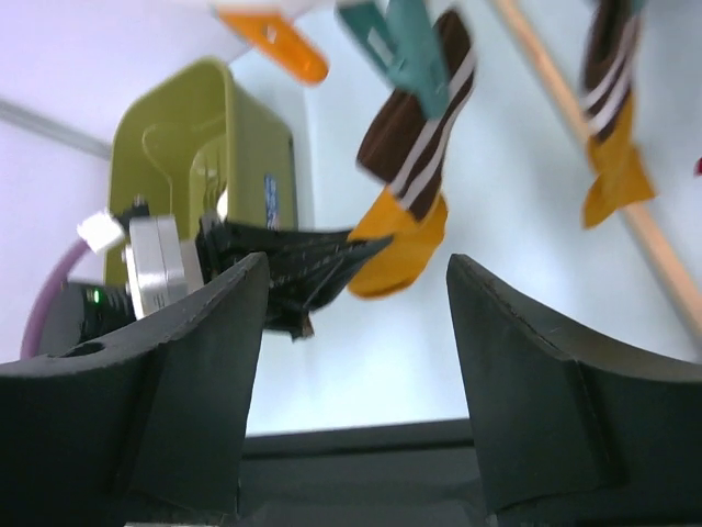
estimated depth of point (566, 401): 7.1 cm
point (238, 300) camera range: 11.3 cm
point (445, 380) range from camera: 49.8 cm
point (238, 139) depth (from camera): 56.8 cm
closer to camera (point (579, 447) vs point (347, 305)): point (579, 447)
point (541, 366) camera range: 7.8 cm
